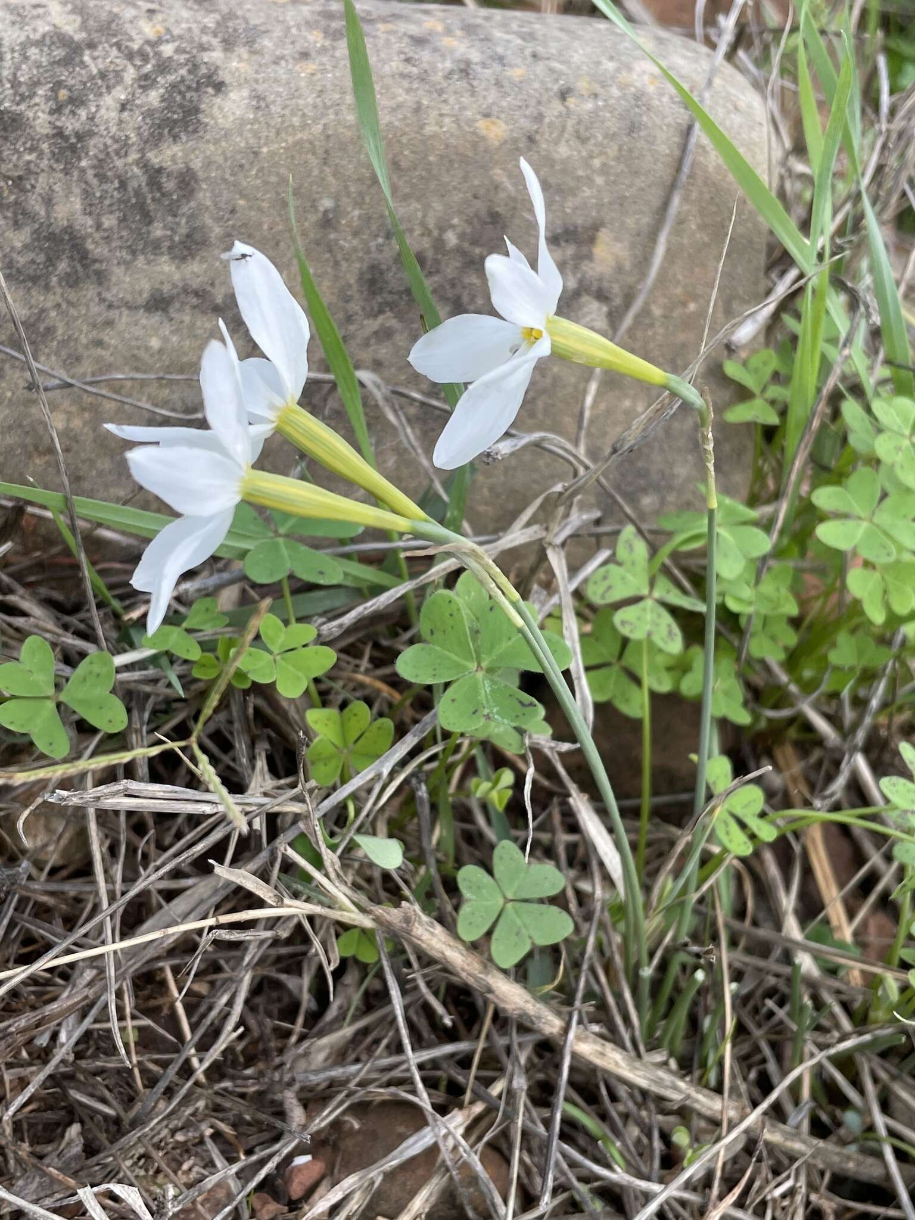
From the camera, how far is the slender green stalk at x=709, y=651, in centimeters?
It's 12.3 centimeters away.

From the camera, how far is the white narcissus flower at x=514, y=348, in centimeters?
It's 11.0 centimeters away.

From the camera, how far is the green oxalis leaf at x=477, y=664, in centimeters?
It's 12.9 centimeters away.

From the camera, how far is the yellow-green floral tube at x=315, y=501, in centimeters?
It's 10.4 centimeters away.

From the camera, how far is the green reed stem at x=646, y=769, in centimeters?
It's 14.1 centimeters away.

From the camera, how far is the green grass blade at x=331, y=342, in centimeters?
It's 13.6 centimeters away.

